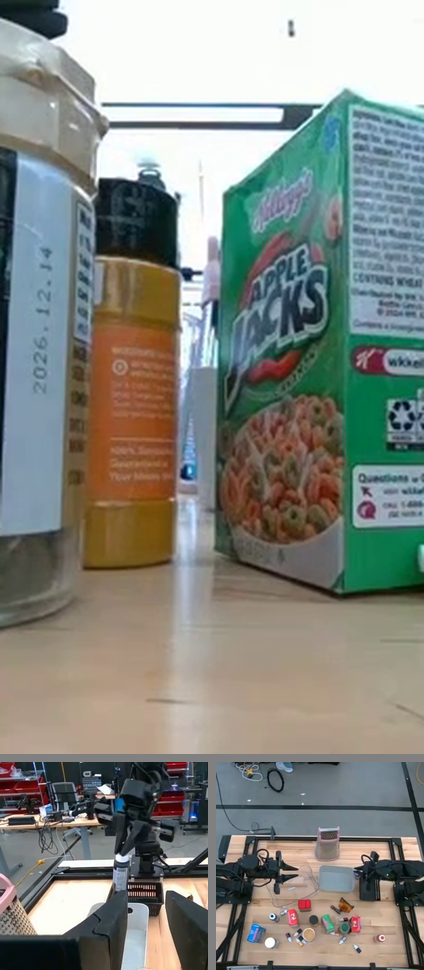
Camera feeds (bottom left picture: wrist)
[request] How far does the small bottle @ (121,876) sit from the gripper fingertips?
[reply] Around 335 millimetres to the small bottle @ (121,876).
